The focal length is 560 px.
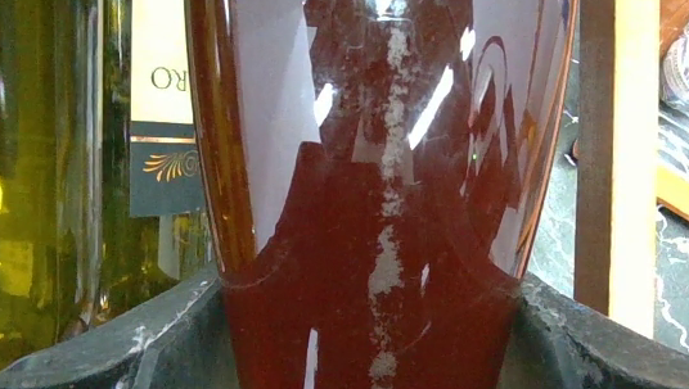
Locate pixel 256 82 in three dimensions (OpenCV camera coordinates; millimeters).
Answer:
(-14, -19, 93)

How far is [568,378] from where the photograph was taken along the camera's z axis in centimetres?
8.1

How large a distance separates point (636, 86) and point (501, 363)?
75mm

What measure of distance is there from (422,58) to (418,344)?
0.169 feet

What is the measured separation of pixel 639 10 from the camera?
13.1 centimetres

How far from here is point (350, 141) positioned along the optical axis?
0.298ft

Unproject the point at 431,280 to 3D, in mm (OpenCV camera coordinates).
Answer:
(16, 15, 98)

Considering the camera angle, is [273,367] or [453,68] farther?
[273,367]

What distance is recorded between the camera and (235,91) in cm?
9.6

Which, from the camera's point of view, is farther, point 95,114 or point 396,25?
point 95,114

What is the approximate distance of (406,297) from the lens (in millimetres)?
98

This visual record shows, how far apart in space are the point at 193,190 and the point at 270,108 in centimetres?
12.7

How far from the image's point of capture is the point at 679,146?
37.5cm

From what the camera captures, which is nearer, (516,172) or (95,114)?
(516,172)

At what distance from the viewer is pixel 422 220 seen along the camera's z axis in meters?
0.095

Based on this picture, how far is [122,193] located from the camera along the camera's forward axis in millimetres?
190

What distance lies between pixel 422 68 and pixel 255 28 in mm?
28

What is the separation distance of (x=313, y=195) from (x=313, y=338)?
0.027m

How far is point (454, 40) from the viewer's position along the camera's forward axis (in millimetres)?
86

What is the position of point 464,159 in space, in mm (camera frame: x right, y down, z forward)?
(20, -6, 93)

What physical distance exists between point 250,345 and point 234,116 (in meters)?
0.045
